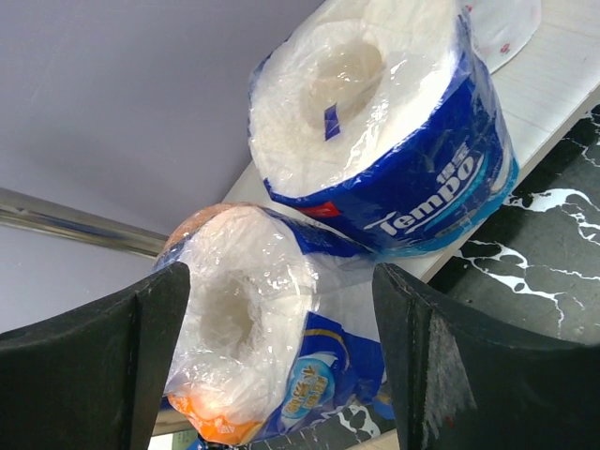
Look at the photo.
**Question:** How far must I translate sideways so my jaws align with the blue-and-white wrapped roll at column 254, row 338? Give it in centimetres. Answer in a sentence.
**Answer:** Measured sideways from the fingers, the position of the blue-and-white wrapped roll at column 254, row 338 is 1.2 cm left.

**Question:** The blue-and-white wrapped roll at column 254, row 338 is how far from the camera? Give it in centimetres. Answer in a sentence.
**Answer:** The camera sees the blue-and-white wrapped roll at column 254, row 338 at a depth of 15.4 cm.

